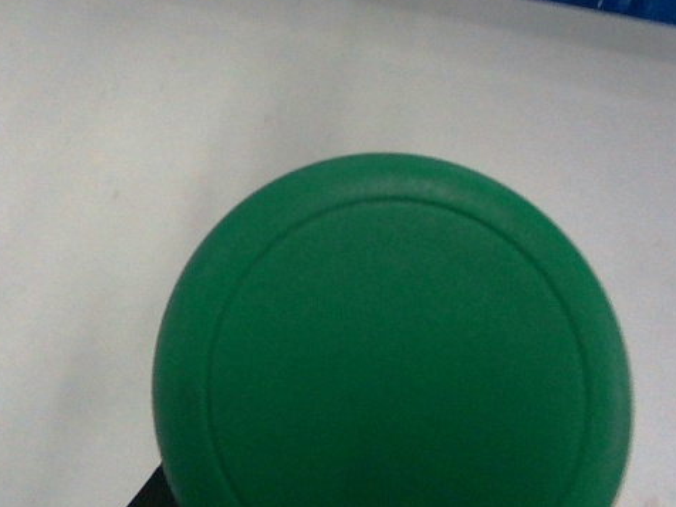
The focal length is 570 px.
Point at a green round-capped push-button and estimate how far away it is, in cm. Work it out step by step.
Position in the image: (392, 364)
Edges: (154, 361), (627, 361)
Apparent span = 627 - 154 = 473 px
Physical span ≈ 5.7 cm
Distance = focal length * physical span / apparent span = 570 * 5.7 / 473 = 6.9 cm
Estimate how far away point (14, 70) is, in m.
0.32
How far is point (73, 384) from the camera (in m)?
0.23
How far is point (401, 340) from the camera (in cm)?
6.6
